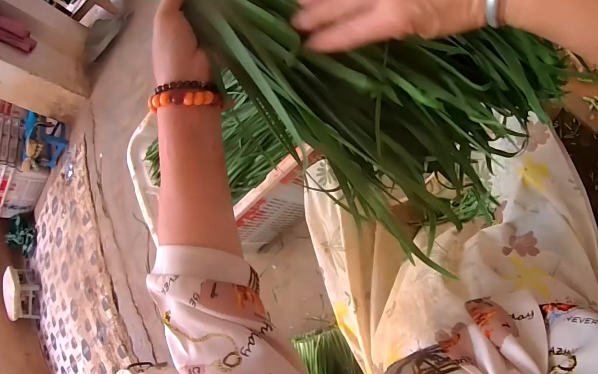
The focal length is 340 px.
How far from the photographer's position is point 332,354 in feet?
2.68

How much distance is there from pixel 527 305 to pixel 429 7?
0.751ft

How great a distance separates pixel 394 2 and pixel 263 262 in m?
1.01

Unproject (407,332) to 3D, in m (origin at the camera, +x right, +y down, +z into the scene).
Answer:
(0.116, 0.162, 0.335)

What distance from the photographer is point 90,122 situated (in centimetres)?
199.9

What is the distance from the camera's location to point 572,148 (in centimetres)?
73.5

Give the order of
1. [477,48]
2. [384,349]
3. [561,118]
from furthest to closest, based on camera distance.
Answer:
[561,118] > [384,349] > [477,48]

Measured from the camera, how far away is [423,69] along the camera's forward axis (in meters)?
0.23

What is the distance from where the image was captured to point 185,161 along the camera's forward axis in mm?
230

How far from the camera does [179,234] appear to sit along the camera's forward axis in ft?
0.77

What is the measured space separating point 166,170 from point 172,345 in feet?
0.44

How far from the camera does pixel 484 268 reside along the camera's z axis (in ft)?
1.03

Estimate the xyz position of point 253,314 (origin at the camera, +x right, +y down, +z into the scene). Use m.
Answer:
(-0.035, 0.090, 0.229)

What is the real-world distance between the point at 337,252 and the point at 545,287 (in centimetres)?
30.7

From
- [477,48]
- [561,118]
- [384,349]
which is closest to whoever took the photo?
[477,48]

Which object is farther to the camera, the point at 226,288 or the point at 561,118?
the point at 561,118

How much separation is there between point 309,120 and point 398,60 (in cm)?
8.1

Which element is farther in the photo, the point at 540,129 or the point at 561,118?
the point at 561,118

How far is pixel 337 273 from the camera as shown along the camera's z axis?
1.630 feet

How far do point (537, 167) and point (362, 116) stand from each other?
0.910ft

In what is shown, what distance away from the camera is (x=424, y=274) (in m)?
0.38

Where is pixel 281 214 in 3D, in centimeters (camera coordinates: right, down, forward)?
(-4.8, 7.4, 93.3)
